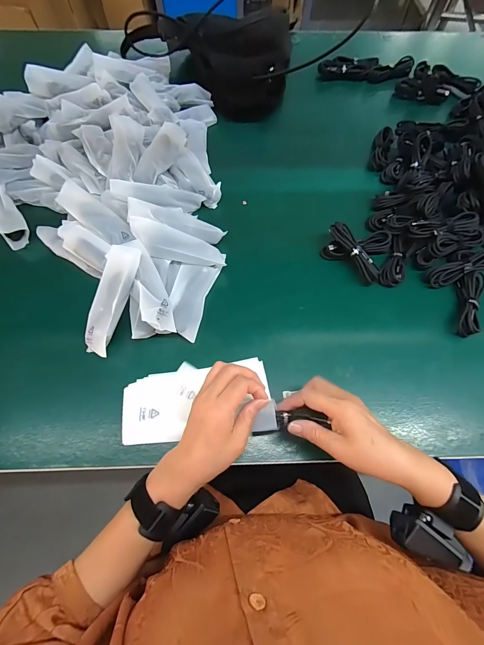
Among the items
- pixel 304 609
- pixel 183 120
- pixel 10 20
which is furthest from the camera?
pixel 10 20

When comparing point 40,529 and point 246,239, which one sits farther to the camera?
point 40,529

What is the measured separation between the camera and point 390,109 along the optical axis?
2.305 feet

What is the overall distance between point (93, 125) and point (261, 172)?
0.324 m

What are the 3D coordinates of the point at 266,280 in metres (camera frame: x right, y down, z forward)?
(0.042, -0.070, 0.501)

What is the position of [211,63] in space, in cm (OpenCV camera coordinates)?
(-6.4, -54.3, 62.7)

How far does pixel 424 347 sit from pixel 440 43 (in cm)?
214.6

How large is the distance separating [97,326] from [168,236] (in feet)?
0.559

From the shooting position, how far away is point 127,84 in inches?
23.91

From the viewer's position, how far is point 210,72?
631 mm

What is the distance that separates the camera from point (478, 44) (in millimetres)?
1571

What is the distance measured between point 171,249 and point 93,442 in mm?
292

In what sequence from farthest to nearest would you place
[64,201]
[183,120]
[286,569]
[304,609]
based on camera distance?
[183,120] → [64,201] → [286,569] → [304,609]

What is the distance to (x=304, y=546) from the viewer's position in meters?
0.255

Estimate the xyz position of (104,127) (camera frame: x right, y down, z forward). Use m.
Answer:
(-0.256, -0.363, 0.557)

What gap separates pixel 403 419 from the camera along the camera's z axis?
0.407m

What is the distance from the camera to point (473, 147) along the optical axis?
0.569m

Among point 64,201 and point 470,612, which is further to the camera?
point 64,201

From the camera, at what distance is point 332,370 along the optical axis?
0.433 meters

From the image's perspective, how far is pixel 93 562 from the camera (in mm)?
288

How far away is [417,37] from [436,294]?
2035mm

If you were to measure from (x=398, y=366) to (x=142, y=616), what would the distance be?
400 millimetres

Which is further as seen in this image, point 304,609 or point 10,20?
point 10,20
